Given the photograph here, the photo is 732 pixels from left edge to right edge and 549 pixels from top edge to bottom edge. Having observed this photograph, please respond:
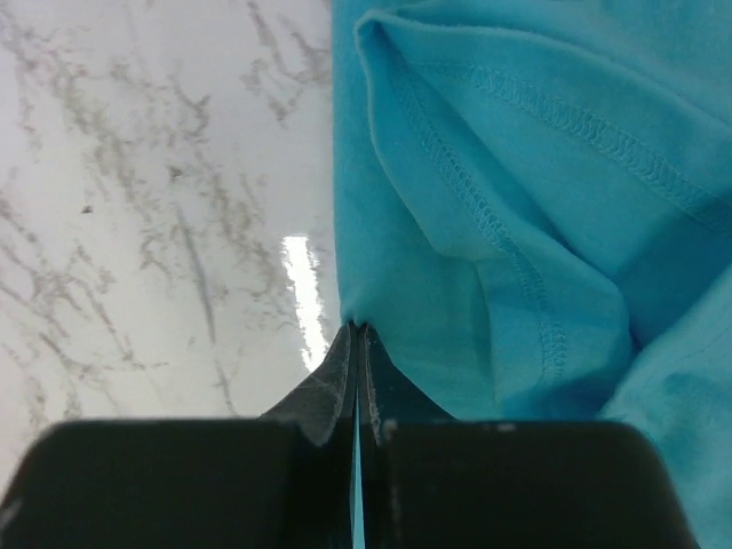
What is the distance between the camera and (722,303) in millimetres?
125

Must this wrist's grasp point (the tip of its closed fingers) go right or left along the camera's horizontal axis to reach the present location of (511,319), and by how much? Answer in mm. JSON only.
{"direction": "right", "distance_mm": 49}

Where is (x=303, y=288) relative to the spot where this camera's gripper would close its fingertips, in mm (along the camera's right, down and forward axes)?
(-19, -16, 4)

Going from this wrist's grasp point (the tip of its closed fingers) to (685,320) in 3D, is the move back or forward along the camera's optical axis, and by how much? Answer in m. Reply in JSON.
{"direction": "back", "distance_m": 0.019}

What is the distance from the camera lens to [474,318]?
0.146 meters

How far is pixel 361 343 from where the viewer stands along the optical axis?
0.127 metres

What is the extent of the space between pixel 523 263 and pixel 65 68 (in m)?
0.159

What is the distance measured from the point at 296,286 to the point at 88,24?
0.345ft

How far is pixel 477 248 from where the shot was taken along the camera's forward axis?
0.450 feet

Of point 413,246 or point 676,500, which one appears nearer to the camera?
point 676,500

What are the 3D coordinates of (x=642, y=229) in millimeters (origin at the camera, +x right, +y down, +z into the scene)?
(82, -14, 131)

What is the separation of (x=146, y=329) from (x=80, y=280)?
0.030m

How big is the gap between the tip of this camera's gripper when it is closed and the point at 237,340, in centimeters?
4.6

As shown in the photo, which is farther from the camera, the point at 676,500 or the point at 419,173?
the point at 419,173

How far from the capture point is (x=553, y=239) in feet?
0.442

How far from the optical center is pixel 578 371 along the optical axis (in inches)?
5.50

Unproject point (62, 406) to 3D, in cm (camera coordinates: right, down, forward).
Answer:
(-12.4, 5.4, 18.2)

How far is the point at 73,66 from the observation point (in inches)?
5.65

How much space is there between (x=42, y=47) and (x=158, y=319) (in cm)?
9.7

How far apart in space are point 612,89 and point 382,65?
63 mm

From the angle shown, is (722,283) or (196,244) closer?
(722,283)

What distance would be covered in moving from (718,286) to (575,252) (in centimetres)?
3.9

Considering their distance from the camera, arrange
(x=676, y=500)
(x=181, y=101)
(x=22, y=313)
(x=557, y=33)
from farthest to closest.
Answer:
1. (x=22, y=313)
2. (x=181, y=101)
3. (x=557, y=33)
4. (x=676, y=500)

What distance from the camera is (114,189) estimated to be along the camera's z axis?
153 mm

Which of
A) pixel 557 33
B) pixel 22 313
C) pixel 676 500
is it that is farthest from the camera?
pixel 22 313

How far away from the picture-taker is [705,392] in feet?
0.445

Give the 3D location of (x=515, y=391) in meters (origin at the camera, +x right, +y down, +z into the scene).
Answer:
(0.049, 0.038, 0.145)
